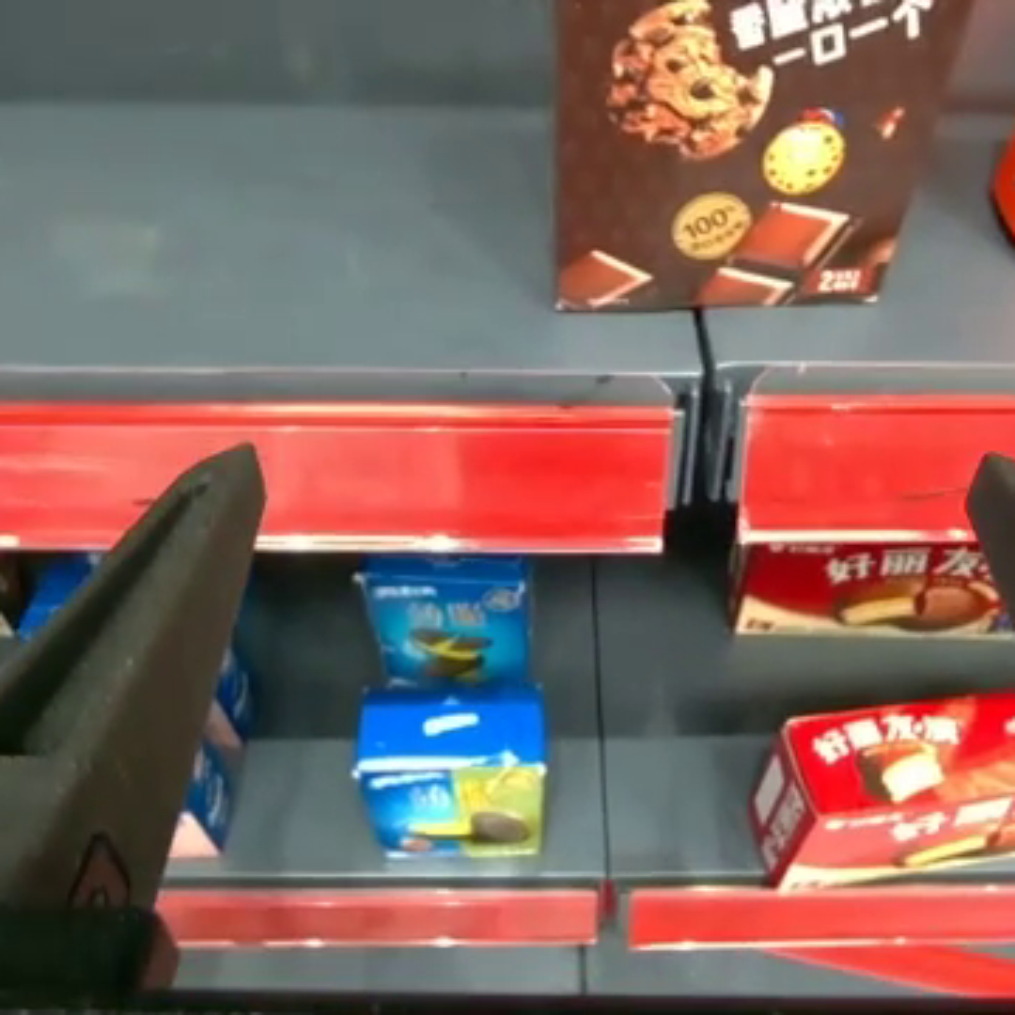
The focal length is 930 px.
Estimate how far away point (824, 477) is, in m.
0.238
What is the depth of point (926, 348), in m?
0.238
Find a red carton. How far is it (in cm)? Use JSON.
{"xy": [914, 788], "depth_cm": 46.3}
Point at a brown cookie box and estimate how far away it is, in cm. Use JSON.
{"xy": [745, 108], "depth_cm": 20.8}
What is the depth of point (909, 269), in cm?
26.1
